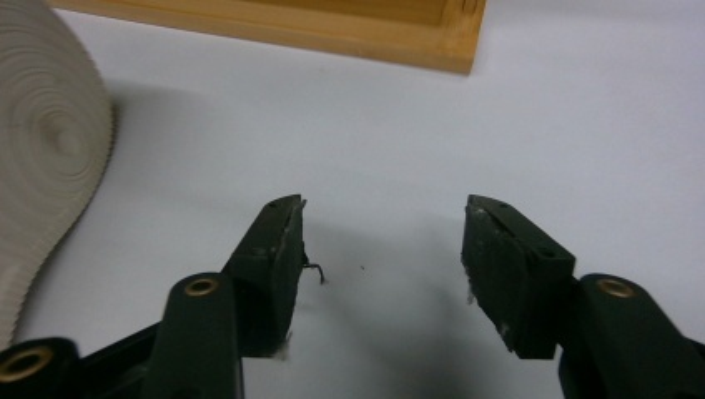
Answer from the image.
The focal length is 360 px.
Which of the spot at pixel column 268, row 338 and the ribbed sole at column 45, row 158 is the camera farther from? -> The ribbed sole at column 45, row 158.
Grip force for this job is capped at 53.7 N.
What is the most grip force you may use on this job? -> I may use at most 53.7 N of grip force.
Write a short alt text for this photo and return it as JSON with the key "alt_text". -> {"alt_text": "Two black gripper fingers over a pale tabletop, with a ridged object at the left and part of another item at the top."}
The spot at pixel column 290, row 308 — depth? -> ~8.3 cm.
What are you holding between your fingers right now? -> I'm not holding anything; my fingers are apart with only the tabletop visible between them.
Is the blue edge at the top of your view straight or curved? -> The edge at the top is straight, but it is a golden-brown wood colour, not blue.
